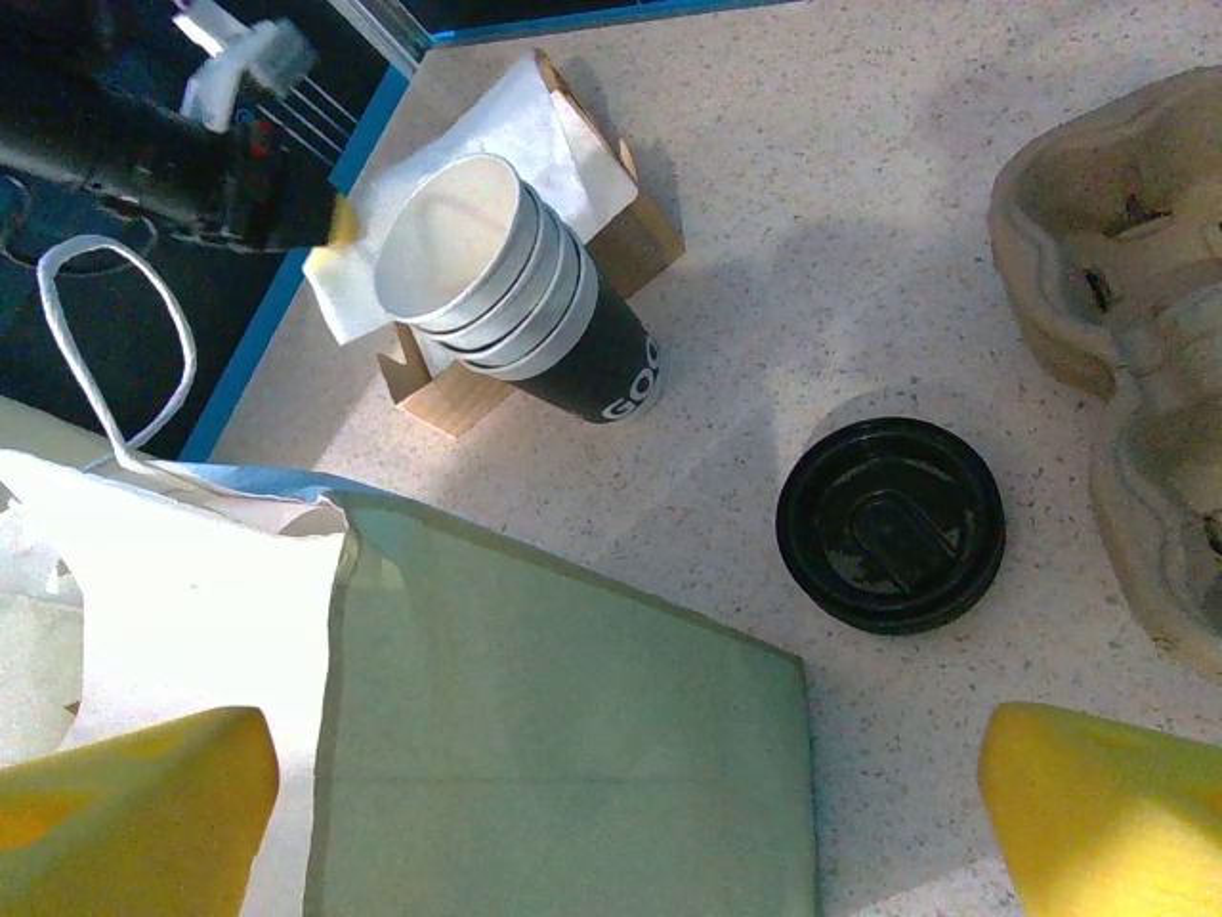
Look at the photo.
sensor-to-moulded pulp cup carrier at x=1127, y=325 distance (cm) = 25.4
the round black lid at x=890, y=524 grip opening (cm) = 9.0
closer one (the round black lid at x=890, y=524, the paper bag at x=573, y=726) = paper bag
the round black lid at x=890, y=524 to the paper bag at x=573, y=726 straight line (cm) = 19.5
